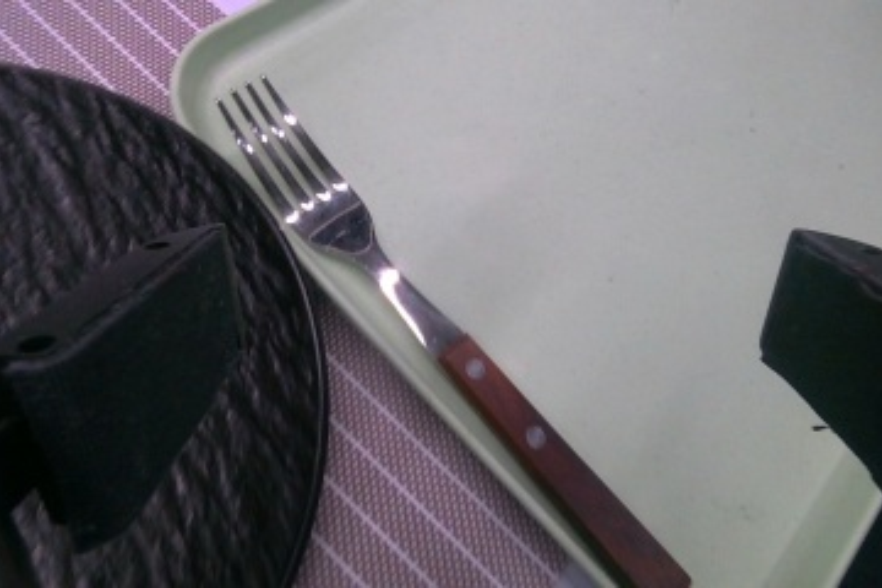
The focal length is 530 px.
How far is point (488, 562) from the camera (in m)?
0.154
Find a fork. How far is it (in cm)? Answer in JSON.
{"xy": [314, 202], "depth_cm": 17.7}
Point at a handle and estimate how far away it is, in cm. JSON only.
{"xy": [640, 564], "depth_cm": 15.1}
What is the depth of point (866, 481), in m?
0.177
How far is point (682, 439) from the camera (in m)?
0.174
